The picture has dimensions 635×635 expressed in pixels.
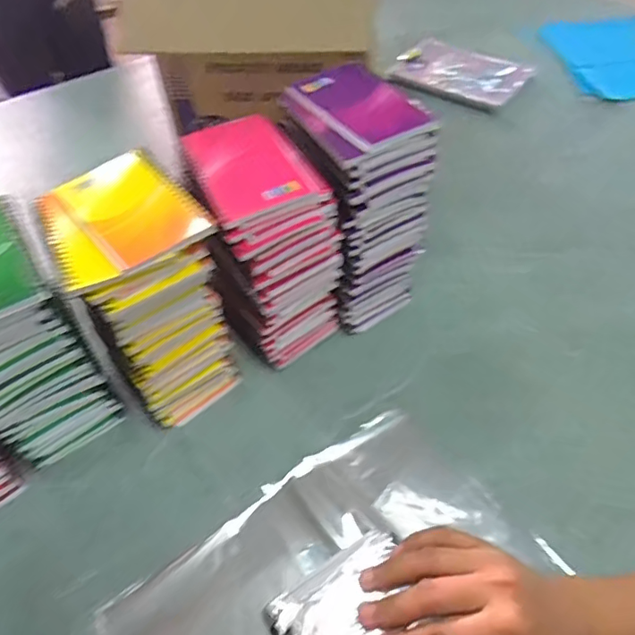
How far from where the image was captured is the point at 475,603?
0.284m

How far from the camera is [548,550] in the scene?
0.452 meters

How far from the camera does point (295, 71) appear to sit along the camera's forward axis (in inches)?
27.63

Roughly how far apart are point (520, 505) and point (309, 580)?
245 millimetres

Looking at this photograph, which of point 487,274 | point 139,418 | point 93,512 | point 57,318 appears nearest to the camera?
point 57,318

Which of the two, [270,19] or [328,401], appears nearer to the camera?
[328,401]

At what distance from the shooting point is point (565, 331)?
0.611 meters

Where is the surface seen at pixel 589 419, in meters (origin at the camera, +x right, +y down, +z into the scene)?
(0.284, 0.106, 0.549)

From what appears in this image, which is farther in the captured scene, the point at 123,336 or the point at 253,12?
the point at 253,12

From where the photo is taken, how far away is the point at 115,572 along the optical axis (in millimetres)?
453

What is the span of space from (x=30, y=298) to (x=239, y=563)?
27.4cm

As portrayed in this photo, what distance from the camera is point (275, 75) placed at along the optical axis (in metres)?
0.712

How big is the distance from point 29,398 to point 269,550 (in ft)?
0.808

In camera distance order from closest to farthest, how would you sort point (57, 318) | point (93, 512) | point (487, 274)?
point (57, 318) < point (93, 512) < point (487, 274)

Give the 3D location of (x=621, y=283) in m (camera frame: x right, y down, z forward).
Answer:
(0.366, -0.040, 0.636)

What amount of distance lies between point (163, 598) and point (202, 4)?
0.681 metres

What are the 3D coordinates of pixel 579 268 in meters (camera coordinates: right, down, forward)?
(0.323, -0.060, 0.649)

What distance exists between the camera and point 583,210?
0.693 meters

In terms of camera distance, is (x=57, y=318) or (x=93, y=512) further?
(x=93, y=512)

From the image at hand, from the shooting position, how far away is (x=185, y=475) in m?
0.509

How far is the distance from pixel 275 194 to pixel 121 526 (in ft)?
1.074

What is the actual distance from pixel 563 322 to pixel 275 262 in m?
0.364

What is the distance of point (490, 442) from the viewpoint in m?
0.526
